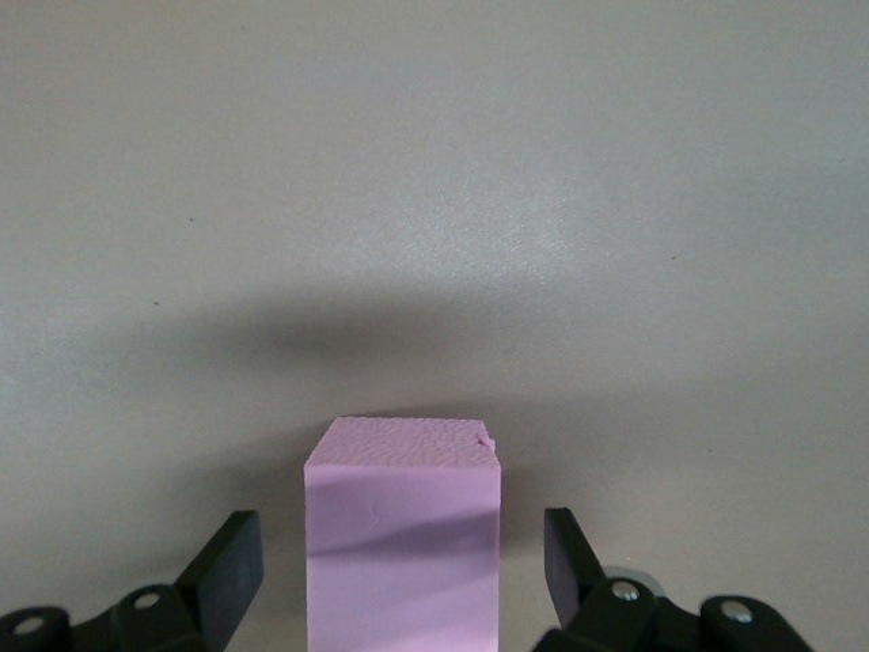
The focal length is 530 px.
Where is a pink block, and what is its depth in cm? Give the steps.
Location: (402, 492)
Edges: (306, 534), (497, 534)
Size in pixels = 497 - 306 = 191 px
True size ≈ 5.7 cm
Distance = focal length · true size / size in pixels = 530 · 5.7 / 191 = 15.8 cm
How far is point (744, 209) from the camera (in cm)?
21.4
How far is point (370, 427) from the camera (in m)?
0.20
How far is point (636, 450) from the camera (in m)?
0.22
